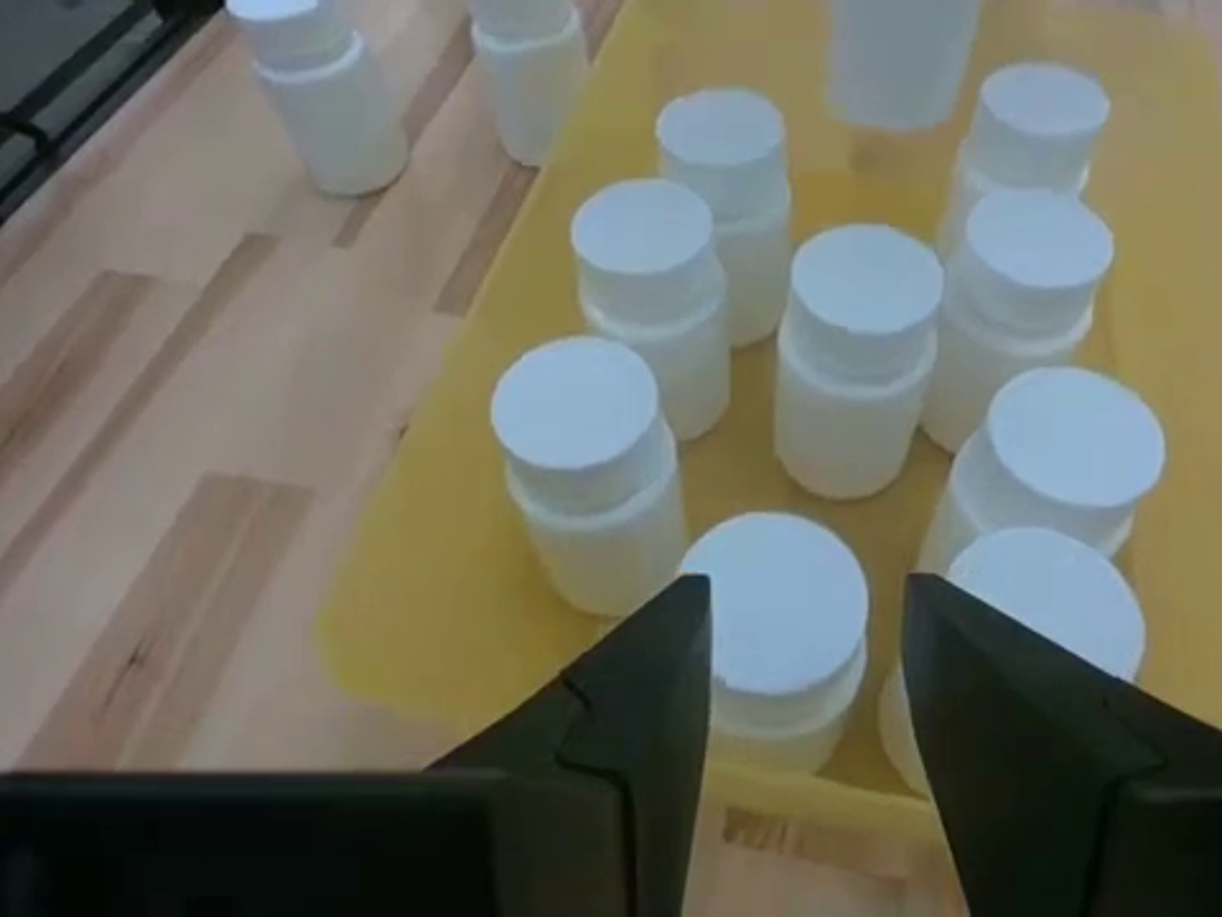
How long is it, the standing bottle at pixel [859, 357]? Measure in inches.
Roughly 2.9 inches.
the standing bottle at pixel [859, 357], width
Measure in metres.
Looks like 0.038 metres.
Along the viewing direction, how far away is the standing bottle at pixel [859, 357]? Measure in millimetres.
Close to 191 millimetres.
